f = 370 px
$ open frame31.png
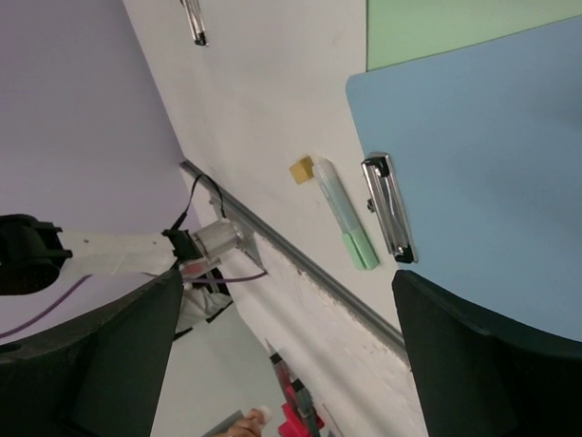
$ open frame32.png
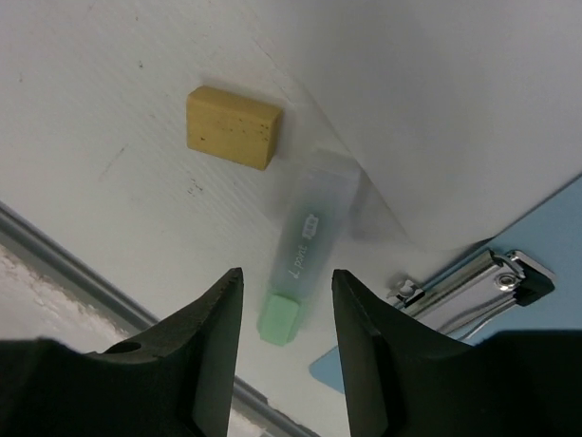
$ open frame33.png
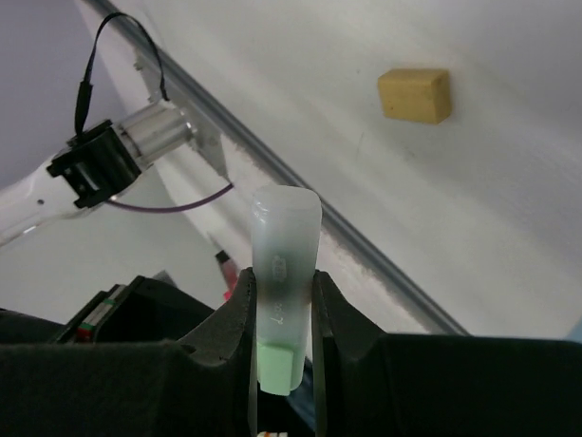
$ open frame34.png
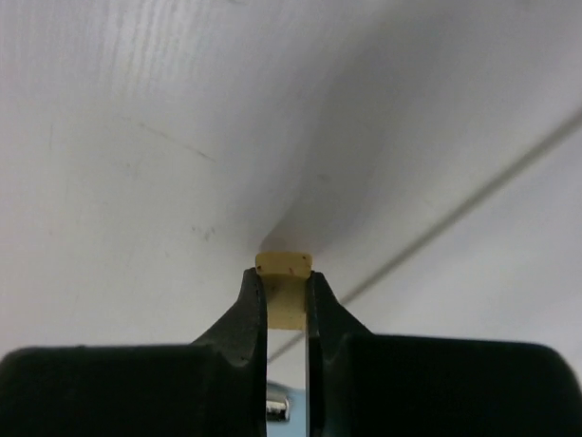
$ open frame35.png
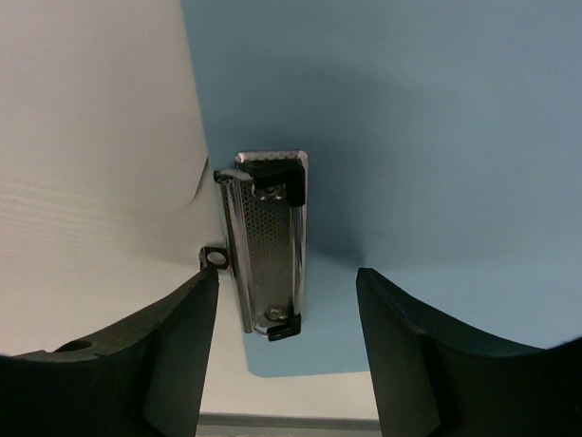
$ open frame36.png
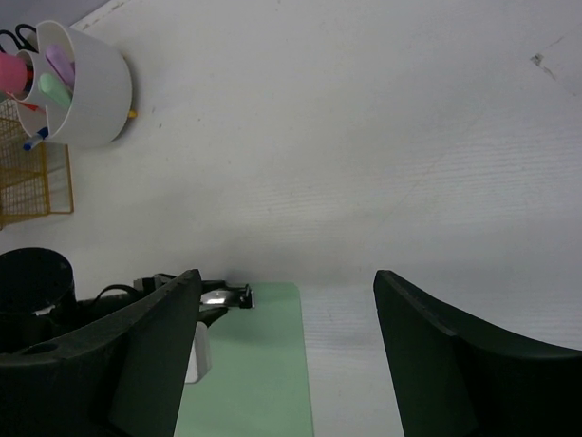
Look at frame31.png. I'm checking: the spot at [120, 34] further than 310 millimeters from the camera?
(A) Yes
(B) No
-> (A) Yes
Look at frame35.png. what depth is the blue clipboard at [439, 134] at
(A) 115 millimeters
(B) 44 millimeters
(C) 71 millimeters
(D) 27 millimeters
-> (A) 115 millimeters
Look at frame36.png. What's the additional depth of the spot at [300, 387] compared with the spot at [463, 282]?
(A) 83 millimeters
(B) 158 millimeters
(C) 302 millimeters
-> (A) 83 millimeters
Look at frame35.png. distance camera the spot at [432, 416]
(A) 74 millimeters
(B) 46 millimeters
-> (A) 74 millimeters
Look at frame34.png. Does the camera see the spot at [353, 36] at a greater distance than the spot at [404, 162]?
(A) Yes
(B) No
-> (B) No
